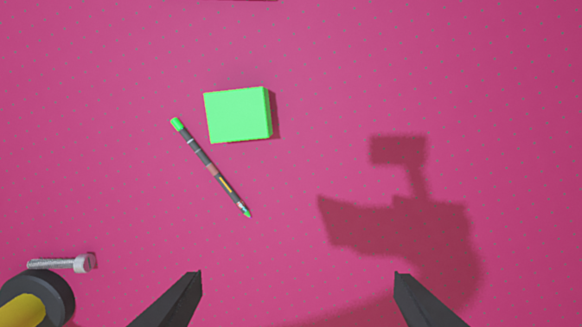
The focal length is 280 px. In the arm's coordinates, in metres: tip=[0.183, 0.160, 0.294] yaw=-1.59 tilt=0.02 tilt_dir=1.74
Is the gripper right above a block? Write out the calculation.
Block: pixel (239, 114)
Going straight down, the gripper lands at: (300, 159)
Offset right in the picture: about -0.059 m
Offset up in the picture: about 0.053 m
Picture right, in the arm's axes = (cos(yaw), sin(yaw)) = (cos(-1.59), sin(-1.59)) = (-0.019, -1.000)
Picture up, in the arm's axes = (-sin(yaw), cos(yaw)) = (1.000, -0.019)
Move = offset right * picture right + offset up * picture up = -0.059 * (-0.019, -1.000) + 0.053 * (1.000, -0.019) = (0.054, 0.058) m
Target = tip + move = (0.183, 0.160) + (0.054, 0.058) = (0.237, 0.218) m
Distance to move = sqrt(0.054^2 + 0.058^2) = 0.079 m
Lined up (within 0.02 m)? 0.079 >= 0.02, so no
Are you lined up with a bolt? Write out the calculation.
Bolt: pixel (78, 264)
Going straight down, the gripper lands at: (300, 159)
Offset right in the picture: about -0.266 m
Offset up in the picture: about -0.124 m
Picture right, in the arm's axes = (cos(yaw), sin(yaw)) = (cos(-1.59), sin(-1.59)) = (-0.019, -1.000)
Picture up, in the arm's axes = (-sin(yaw), cos(yaw)) = (1.000, -0.019)
Move = offset right * picture right + offset up * picture up = -0.266 * (-0.019, -1.000) + (-0.124) * (1.000, -0.019) = (-0.119, 0.268) m
Target = tip + move = (0.183, 0.160) + (-0.119, 0.268) = (0.064, 0.428) m
Distance to move = sqrt((-0.119)^2 + 0.268^2) = 0.293 m
Lined up (within 0.02 m)? 0.293 >= 0.02, so no
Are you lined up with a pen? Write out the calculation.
Pen: pixel (210, 166)
Going straight down, the gripper lands at: (300, 159)
Offset right in the picture: about -0.102 m
Offset up in the picture: about -0.007 m
Picture right, in the arm's axes = (cos(yaw), sin(yaw)) = (cos(-1.59), sin(-1.59)) = (-0.019, -1.000)
Picture up, in the arm's axes = (-sin(yaw), cos(yaw)) = (1.000, -0.019)
Move = offset right * picture right + offset up * picture up = -0.102 * (-0.019, -1.000) + (-0.007) * (1.000, -0.019) = (-0.005, 0.102) m
Target = tip + move = (0.183, 0.160) + (-0.005, 0.102) = (0.178, 0.262) m
Distance to move = sqrt((-0.005)^2 + 0.102^2) = 0.102 m
Lined up (within 0.02 m)? 0.102 >= 0.02, so no
